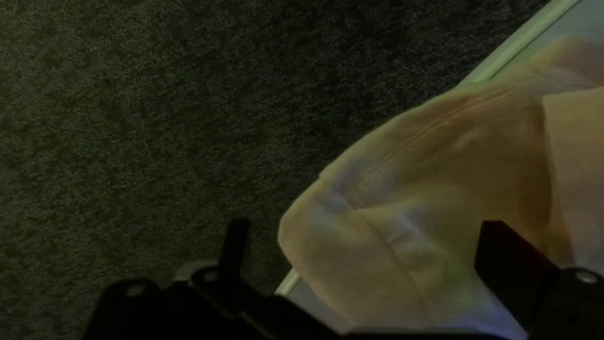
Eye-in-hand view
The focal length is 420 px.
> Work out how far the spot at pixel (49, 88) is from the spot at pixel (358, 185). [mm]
My estimate is 984 millimeters.
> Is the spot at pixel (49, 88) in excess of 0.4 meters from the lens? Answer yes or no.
Yes.
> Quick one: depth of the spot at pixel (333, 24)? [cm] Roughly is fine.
Around 84 centimeters.
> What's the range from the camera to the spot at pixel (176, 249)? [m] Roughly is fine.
1.05 meters, roughly.
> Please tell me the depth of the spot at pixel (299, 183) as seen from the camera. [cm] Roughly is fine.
About 96 centimeters.
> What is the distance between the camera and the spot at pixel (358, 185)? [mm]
Its depth is about 168 millimeters.
